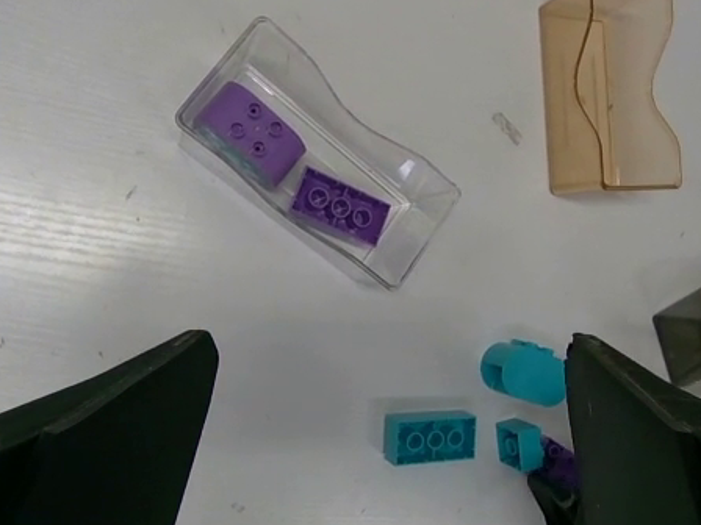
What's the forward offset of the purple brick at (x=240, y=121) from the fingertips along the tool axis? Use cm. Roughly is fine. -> 22 centimetres
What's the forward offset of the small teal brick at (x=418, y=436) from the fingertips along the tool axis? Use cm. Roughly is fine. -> 11 centimetres
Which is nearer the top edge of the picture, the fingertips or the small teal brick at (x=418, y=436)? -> the fingertips
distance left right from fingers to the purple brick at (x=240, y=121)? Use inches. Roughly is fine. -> left 4 inches
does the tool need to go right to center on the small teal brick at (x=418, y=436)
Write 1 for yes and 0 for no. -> 1
